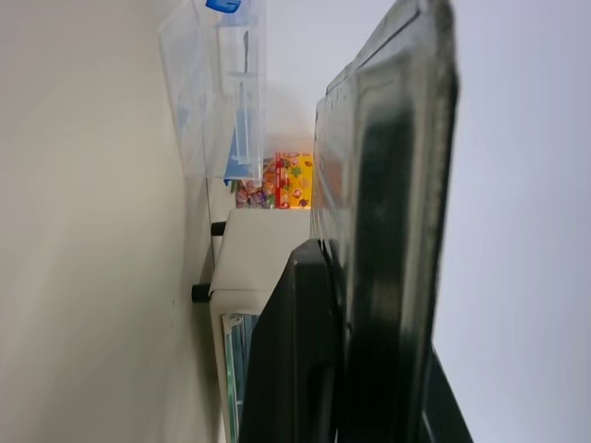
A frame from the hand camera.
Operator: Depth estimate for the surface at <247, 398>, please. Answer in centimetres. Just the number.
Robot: 6.2
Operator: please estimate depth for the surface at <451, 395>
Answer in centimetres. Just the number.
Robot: 6.9
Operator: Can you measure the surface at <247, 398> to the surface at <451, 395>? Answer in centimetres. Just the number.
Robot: 3.9
